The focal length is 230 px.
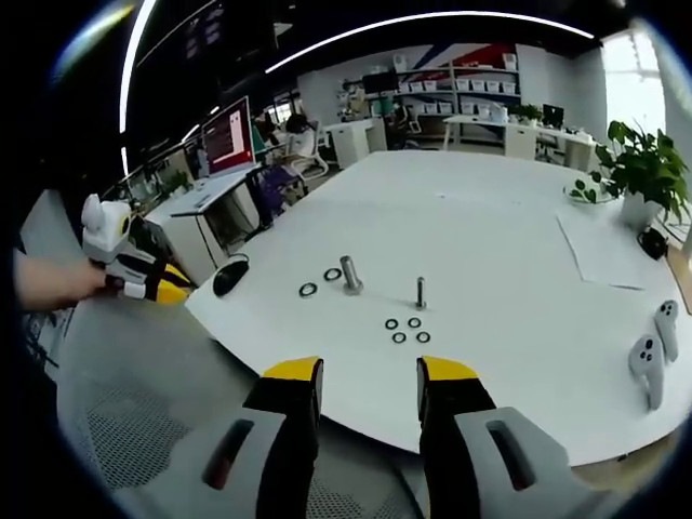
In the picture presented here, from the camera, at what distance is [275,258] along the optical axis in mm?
517

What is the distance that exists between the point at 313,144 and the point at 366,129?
1.888m

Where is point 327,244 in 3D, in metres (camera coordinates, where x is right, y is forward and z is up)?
(-0.079, 0.519, 0.033)

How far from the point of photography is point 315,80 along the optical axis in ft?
14.278

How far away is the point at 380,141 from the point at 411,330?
4.263m

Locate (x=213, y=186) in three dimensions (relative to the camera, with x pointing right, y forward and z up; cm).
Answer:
(-50.9, 63.7, 25.1)

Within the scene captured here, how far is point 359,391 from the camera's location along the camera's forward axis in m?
0.246

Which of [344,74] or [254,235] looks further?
[344,74]

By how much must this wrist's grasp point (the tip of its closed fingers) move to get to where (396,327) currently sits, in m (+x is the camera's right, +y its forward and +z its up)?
(0.038, 0.184, -0.040)

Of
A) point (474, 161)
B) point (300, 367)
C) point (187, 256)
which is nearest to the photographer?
point (300, 367)

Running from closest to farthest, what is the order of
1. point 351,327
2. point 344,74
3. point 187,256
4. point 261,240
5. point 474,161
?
1. point 351,327
2. point 261,240
3. point 474,161
4. point 187,256
5. point 344,74

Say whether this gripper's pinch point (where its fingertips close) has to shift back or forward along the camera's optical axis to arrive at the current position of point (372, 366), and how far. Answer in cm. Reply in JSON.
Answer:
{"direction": "forward", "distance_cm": 14.4}

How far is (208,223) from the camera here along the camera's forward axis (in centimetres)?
181.2

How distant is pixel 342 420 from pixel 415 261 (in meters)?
0.297

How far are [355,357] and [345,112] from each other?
5.384 metres

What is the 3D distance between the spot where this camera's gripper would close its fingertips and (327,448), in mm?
178

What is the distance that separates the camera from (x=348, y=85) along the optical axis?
423.7 centimetres

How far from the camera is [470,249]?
1.346ft

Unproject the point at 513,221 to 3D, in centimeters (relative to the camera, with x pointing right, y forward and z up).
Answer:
(36.2, 45.6, 9.2)

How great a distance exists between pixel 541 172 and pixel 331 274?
0.930 metres

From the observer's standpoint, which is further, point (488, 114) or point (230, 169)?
point (488, 114)

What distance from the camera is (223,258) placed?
76.09 inches

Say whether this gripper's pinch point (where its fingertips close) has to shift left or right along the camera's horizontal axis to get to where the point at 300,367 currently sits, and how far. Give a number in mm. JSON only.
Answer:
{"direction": "left", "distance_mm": 39}

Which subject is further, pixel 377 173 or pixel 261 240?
pixel 377 173

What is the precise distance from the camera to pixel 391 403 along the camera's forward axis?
226mm

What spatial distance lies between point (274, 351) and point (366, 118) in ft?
16.259

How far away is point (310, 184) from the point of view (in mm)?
2873
